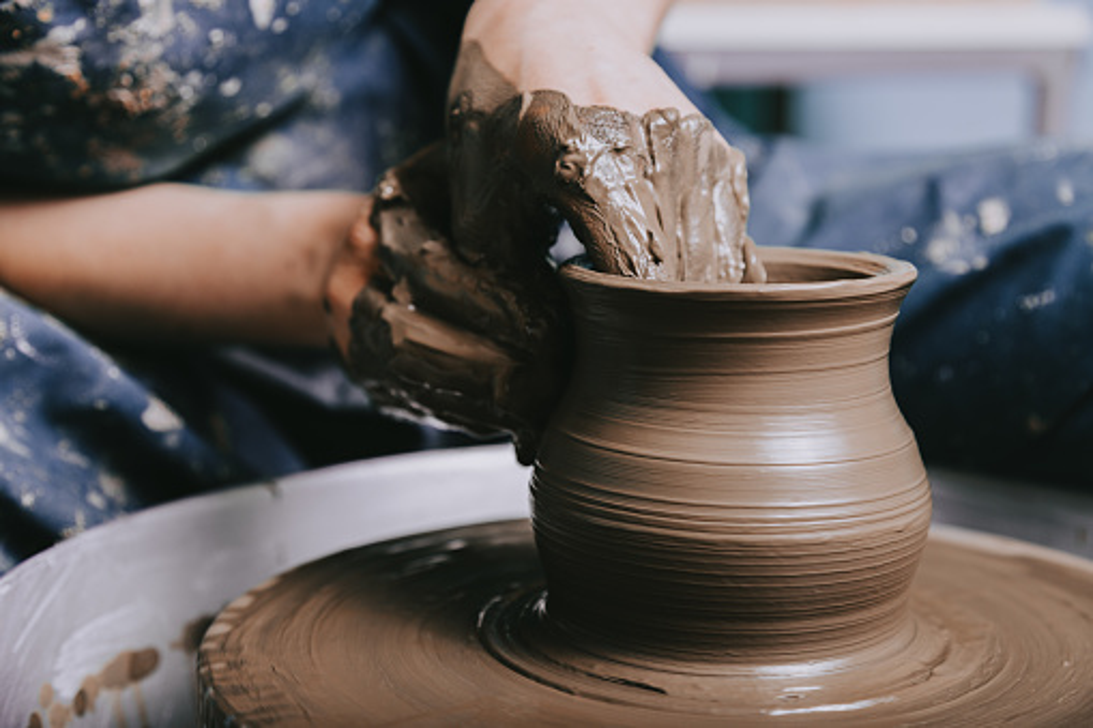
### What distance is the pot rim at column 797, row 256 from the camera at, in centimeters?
85.4 cm

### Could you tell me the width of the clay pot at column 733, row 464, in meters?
0.171 m

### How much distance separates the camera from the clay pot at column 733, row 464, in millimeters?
750 mm

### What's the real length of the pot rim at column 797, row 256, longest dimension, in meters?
0.145 m

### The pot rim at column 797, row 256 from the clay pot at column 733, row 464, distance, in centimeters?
14.0 cm

